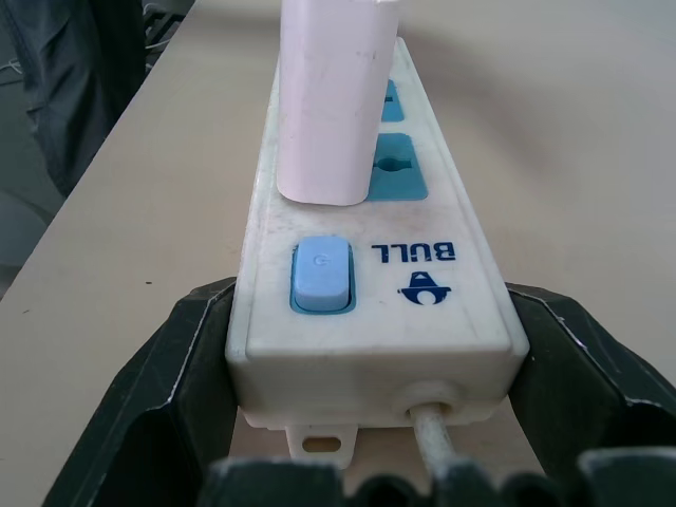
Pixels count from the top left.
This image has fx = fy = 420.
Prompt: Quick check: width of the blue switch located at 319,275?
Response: I'd estimate 11 mm.

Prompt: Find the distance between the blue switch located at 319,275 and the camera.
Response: The depth is 79 mm.

